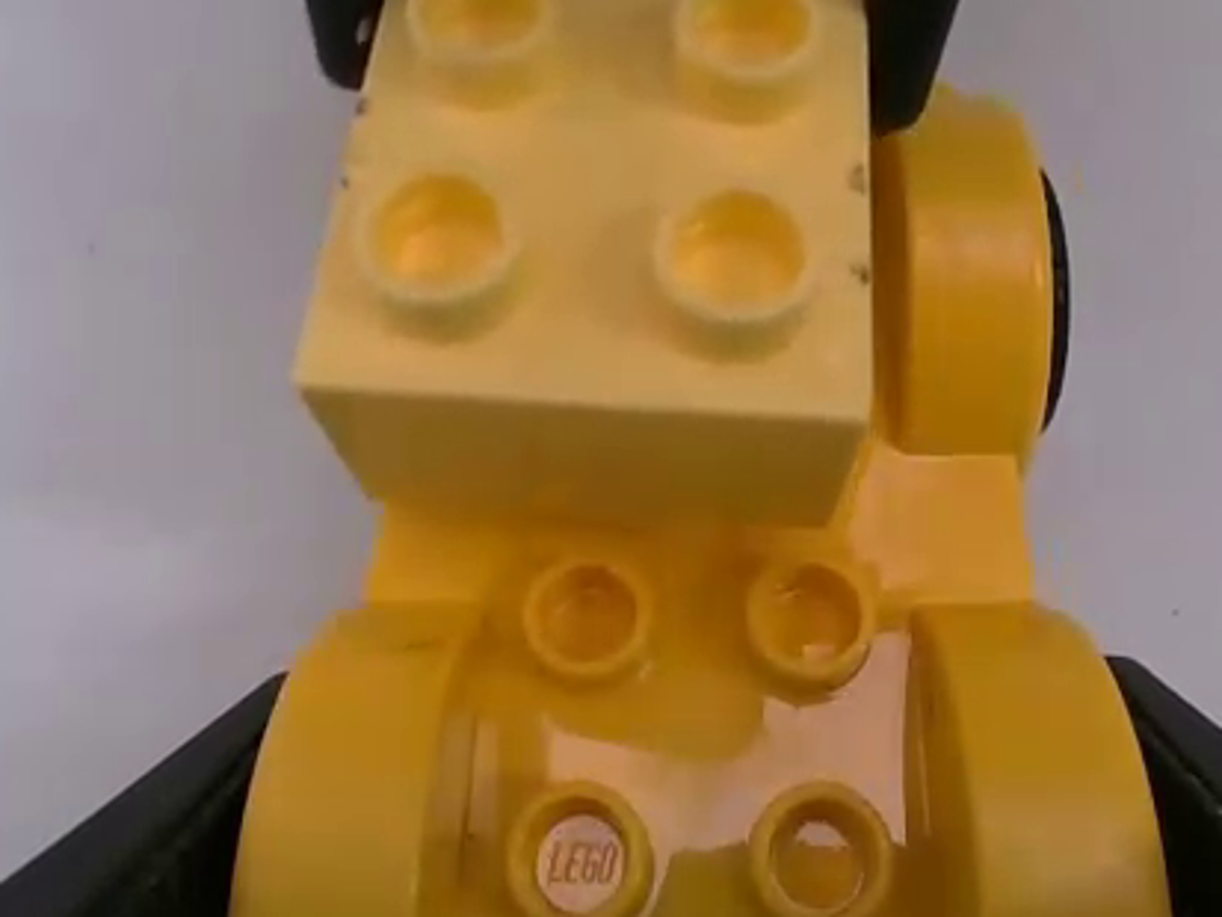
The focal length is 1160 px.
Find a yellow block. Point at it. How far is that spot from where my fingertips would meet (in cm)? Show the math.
Where the fingertips would meet: pixel (700, 732), depth ≈ 9.5 cm
Yellow block: pixel (593, 309), depth ≈ 6.9 cm
Ahead = object depth - fingertip depth = 6.9 - 9.5 = -2.6 cm
Right of the fingertips ≈ -0.6 cm
Down from the fingertips ≈ -3.5 cm
Total distance = √(ahead² + right² + down²) = √((-2.6)² + (-0.6)² + (-3.5)²) = 4.4 cm
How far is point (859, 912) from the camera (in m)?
0.07
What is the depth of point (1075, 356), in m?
0.12
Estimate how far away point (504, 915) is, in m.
0.08
